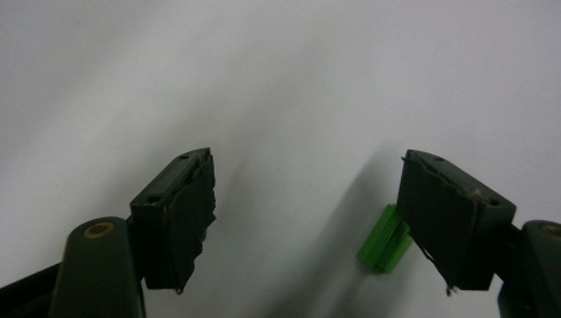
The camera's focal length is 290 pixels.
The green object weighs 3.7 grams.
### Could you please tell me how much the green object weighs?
3.7 grams

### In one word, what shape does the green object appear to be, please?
Rectangular

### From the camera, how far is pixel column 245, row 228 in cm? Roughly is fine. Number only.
11

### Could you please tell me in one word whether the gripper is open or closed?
Open

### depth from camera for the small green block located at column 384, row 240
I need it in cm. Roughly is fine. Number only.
11

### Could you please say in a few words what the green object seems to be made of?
Possibly plastic

